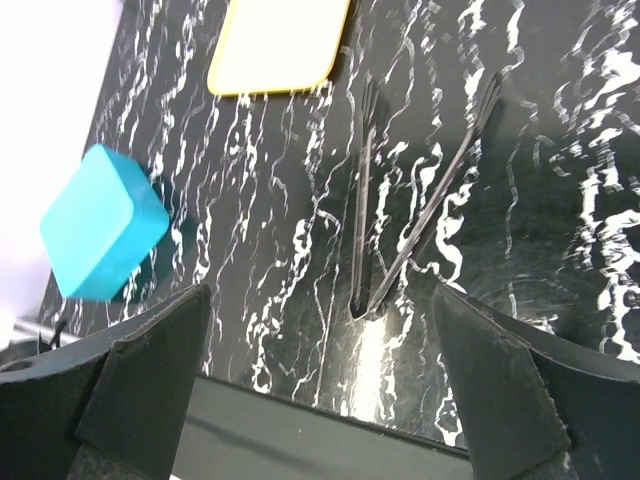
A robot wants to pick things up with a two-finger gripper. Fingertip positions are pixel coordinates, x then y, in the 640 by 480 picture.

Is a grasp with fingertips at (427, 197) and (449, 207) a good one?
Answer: Yes

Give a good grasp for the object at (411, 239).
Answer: [[422, 203], [440, 218]]

